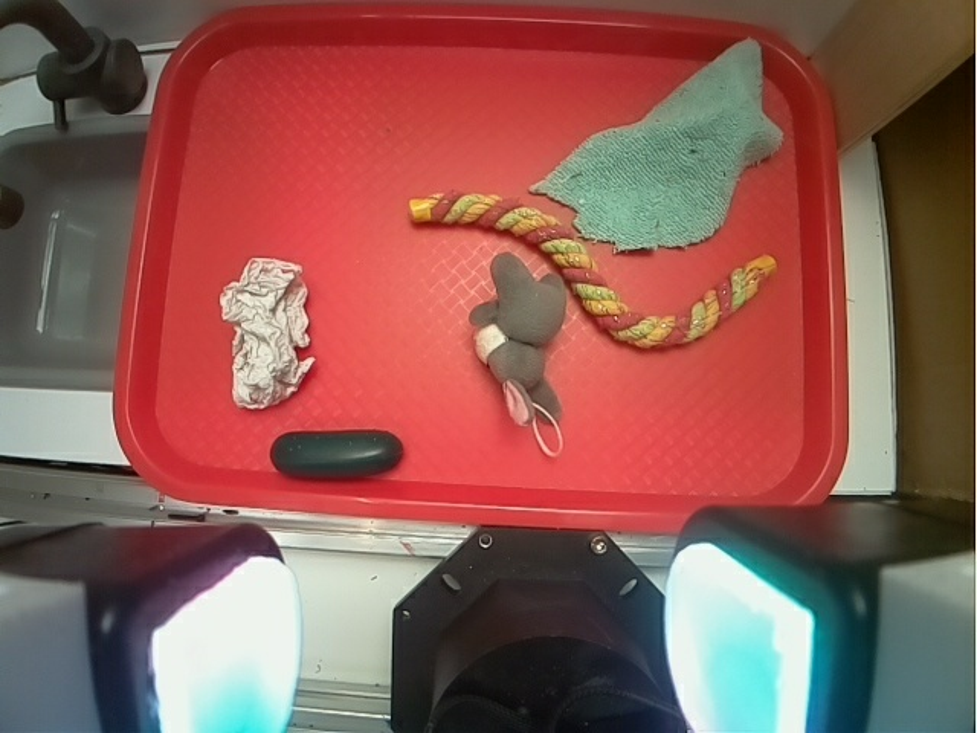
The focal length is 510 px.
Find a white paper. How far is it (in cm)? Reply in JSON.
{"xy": [267, 335], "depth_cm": 25.4}
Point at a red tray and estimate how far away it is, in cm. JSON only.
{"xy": [489, 506], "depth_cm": 27.0}
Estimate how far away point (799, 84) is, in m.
0.287
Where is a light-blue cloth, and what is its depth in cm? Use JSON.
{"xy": [672, 161], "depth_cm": 28.6}
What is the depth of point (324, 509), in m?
0.275
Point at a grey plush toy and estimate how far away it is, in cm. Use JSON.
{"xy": [519, 327], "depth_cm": 25.5}
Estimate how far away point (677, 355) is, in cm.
28.3
